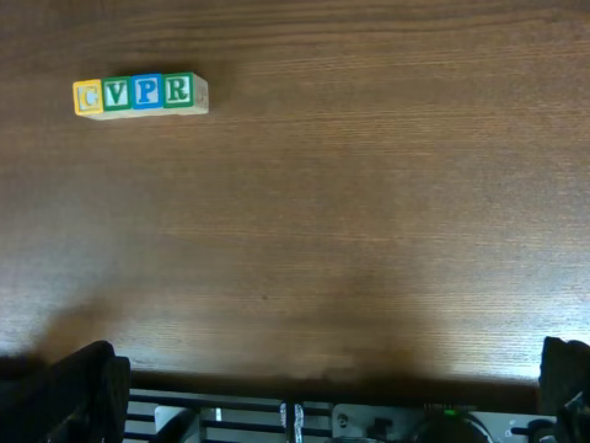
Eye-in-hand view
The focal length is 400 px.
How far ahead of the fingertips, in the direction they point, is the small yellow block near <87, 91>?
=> approx. 309 mm
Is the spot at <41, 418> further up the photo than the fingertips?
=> no
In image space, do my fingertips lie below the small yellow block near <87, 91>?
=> yes
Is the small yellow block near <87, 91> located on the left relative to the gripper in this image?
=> yes
